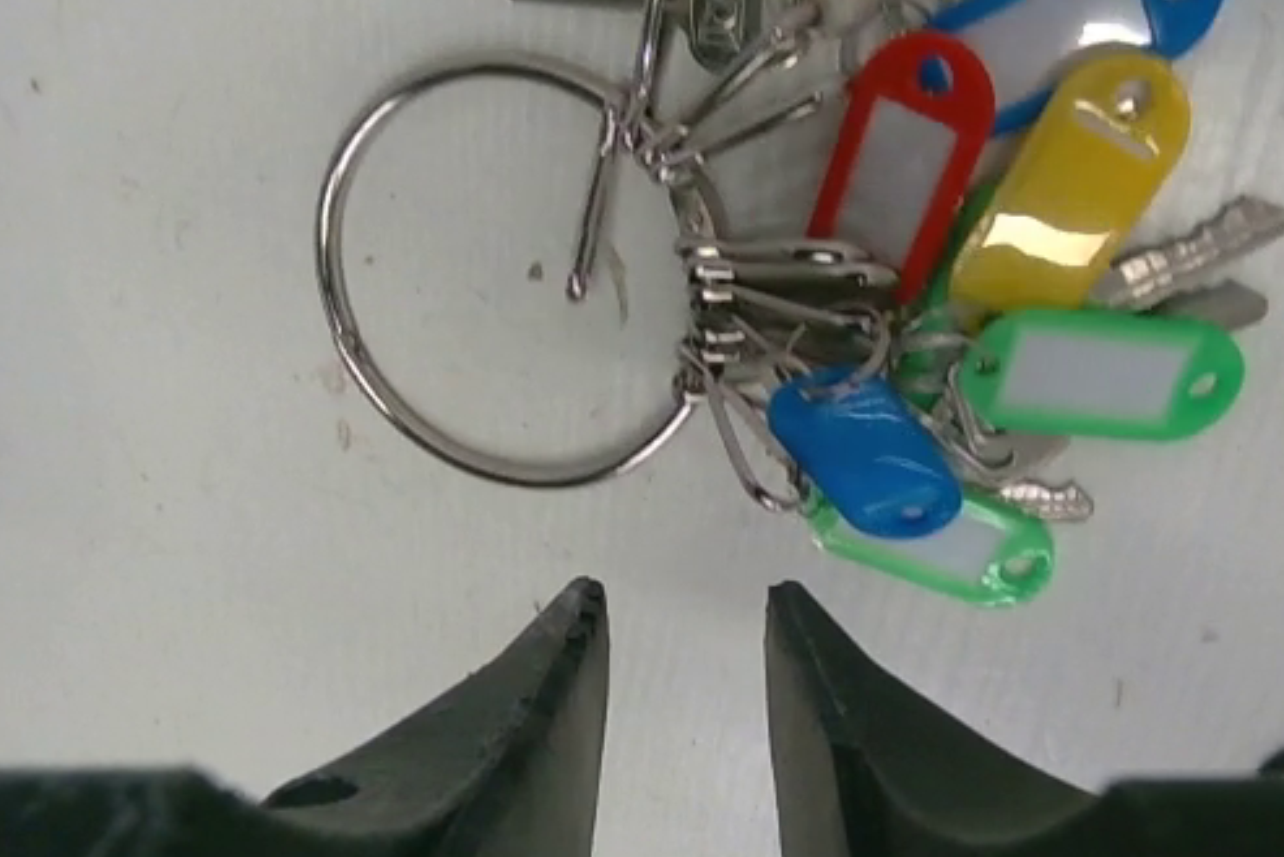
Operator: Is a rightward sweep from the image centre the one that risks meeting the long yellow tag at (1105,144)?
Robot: Yes
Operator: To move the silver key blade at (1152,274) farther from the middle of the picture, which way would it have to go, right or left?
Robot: Right
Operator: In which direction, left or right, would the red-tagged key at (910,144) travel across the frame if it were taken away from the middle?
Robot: Right
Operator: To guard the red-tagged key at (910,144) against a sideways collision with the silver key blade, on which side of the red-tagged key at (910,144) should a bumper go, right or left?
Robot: Right
